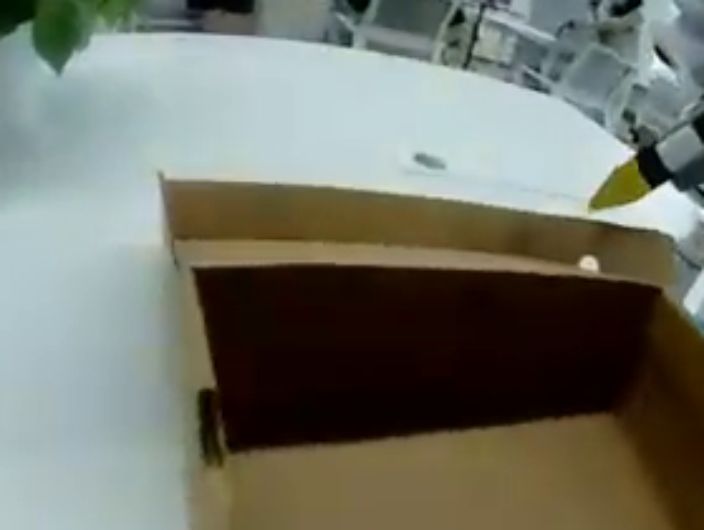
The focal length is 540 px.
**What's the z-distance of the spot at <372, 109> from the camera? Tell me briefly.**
The spot at <372, 109> sits 719 mm from the camera.

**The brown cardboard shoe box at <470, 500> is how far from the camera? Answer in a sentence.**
The distance from the camera to the brown cardboard shoe box at <470, 500> is 241 mm.

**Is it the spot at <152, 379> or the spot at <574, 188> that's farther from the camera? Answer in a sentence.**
Of the spot at <152, 379> and the spot at <574, 188>, the one with the larger depth is the spot at <574, 188>.

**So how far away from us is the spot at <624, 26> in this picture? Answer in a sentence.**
In camera coordinates, the spot at <624, 26> has a depth of 3012 mm.

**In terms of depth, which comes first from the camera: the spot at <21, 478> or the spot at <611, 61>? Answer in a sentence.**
Between the spot at <21, 478> and the spot at <611, 61>, the one closer to the camera is the spot at <21, 478>.

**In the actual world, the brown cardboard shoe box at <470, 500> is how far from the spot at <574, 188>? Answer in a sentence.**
The vector from the brown cardboard shoe box at <470, 500> to the spot at <574, 188> has a length of 558 mm.

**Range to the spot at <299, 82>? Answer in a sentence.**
The z-distance from the camera to the spot at <299, 82> is 764 mm.

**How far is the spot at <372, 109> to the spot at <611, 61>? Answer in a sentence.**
distance from the spot at <372, 109> to the spot at <611, 61> is roughly 2563 mm

